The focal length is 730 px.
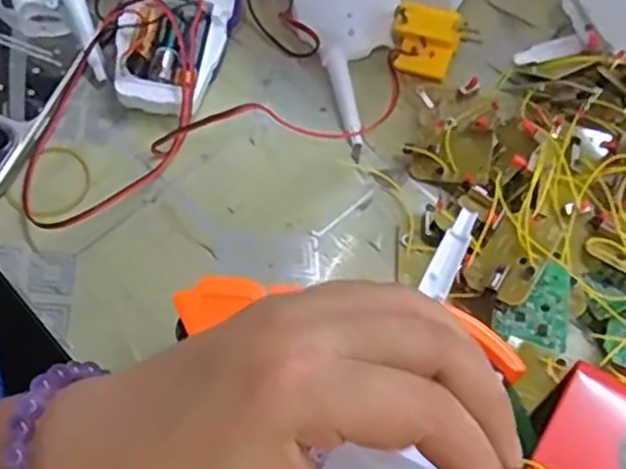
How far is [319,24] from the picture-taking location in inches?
17.42

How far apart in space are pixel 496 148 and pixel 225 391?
0.256 meters

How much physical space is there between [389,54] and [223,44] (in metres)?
0.099

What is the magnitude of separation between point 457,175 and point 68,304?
0.218 meters

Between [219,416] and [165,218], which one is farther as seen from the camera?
[165,218]

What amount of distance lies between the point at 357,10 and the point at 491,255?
0.171 metres

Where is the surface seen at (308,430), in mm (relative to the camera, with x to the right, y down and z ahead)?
(-1, 51, 190)

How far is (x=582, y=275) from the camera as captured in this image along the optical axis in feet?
1.210

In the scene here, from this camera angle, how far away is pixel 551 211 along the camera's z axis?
14.74 inches

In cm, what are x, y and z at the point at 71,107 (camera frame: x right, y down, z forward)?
(-14.8, -7.8, 44.0)

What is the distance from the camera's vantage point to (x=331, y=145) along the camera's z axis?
1.365ft

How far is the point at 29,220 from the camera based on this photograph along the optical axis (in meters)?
0.392

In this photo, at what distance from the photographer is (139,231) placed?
395 mm

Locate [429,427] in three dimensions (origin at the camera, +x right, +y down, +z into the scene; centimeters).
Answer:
(3.0, 5.0, 19.1)

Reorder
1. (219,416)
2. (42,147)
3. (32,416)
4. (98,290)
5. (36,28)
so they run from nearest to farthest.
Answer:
(219,416)
(32,416)
(98,290)
(42,147)
(36,28)

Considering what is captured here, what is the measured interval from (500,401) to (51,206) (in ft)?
0.922

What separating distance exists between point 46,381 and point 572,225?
25.8 cm

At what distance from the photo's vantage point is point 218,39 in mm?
433

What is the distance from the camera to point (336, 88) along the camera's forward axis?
442 mm

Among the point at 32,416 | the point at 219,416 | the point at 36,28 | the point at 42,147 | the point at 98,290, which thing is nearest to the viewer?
the point at 219,416

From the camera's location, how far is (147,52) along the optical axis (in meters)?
0.423

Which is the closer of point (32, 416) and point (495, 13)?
point (32, 416)

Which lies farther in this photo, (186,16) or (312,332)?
(186,16)
